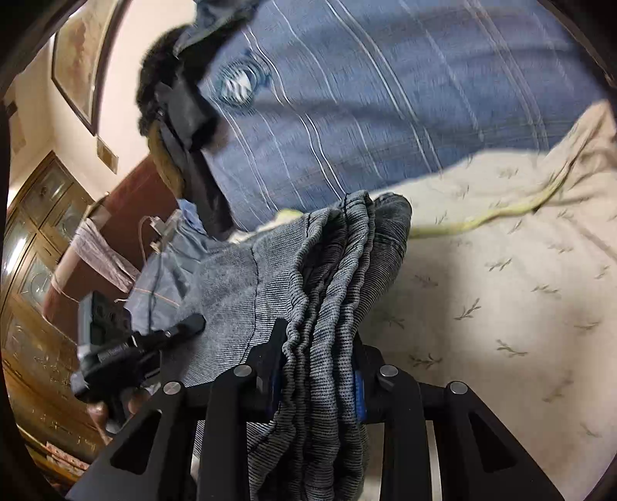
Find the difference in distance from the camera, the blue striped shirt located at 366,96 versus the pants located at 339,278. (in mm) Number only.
128
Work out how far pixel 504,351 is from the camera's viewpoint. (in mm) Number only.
120
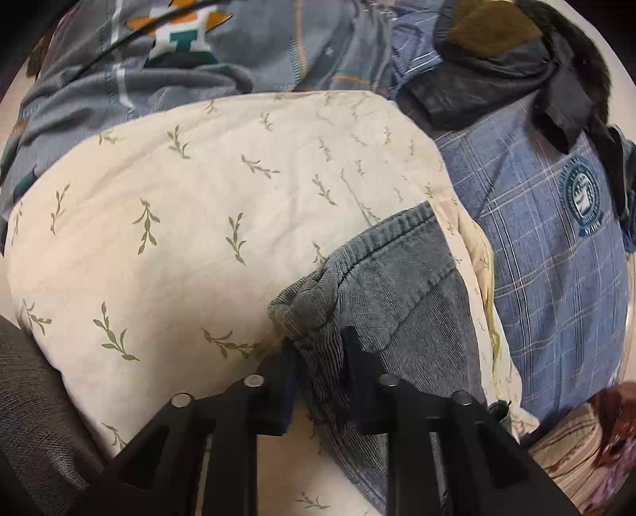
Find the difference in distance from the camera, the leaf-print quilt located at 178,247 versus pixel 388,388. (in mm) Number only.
43
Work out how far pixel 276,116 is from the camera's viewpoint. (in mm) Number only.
197
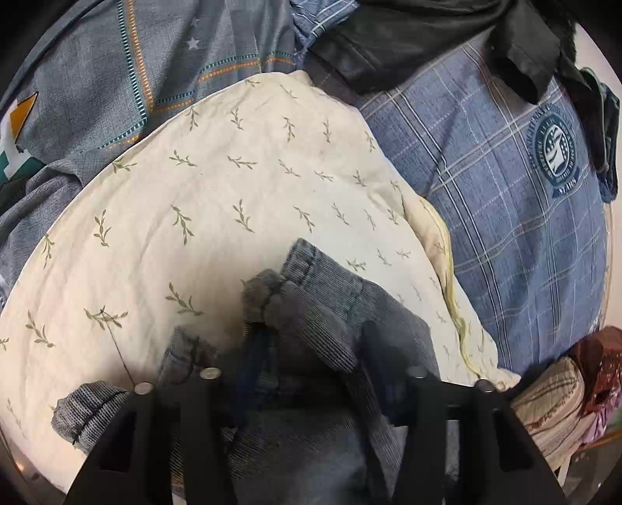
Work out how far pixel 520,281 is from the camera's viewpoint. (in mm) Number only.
297
